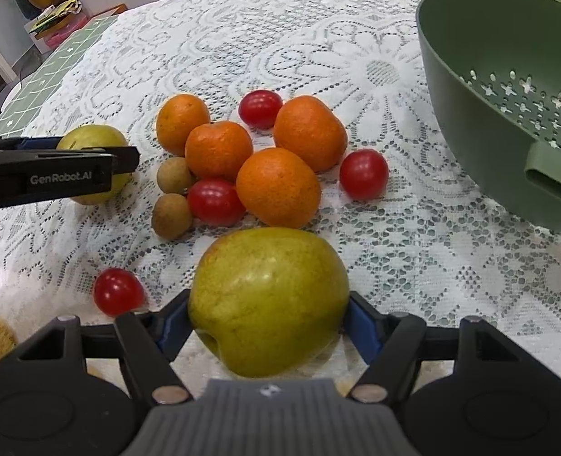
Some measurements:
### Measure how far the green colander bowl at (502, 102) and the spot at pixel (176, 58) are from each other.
Roughly 33.7 cm in a straight line.

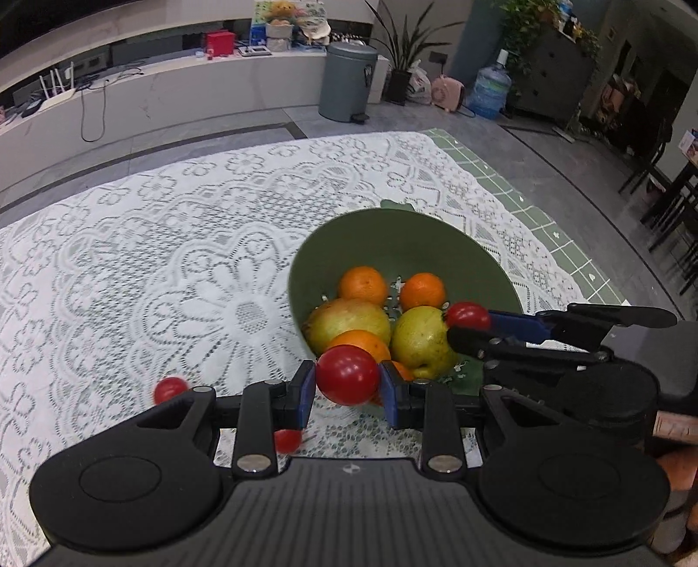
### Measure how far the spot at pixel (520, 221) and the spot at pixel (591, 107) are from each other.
Roughly 439.6 cm in a straight line.

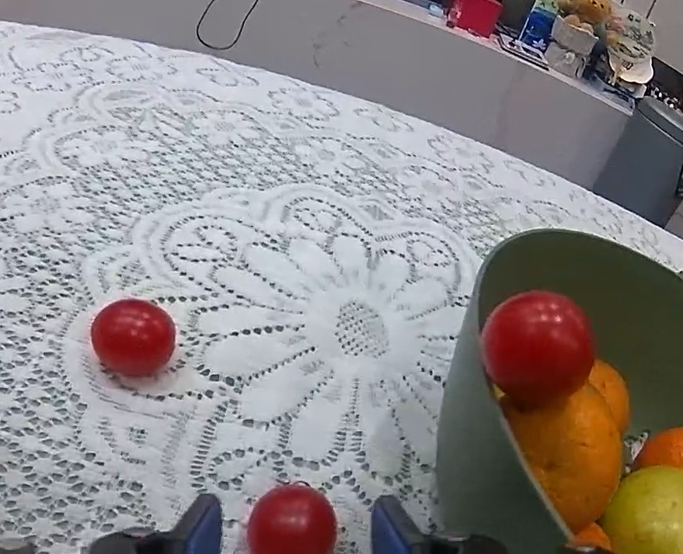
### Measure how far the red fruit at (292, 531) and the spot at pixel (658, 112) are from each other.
Roughly 159.9 cm in a straight line.

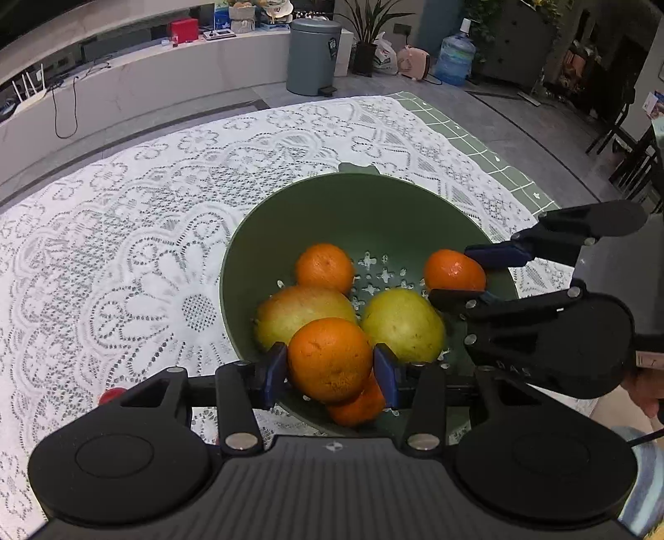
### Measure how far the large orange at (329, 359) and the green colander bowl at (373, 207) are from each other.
Roughly 15.9 cm in a straight line.

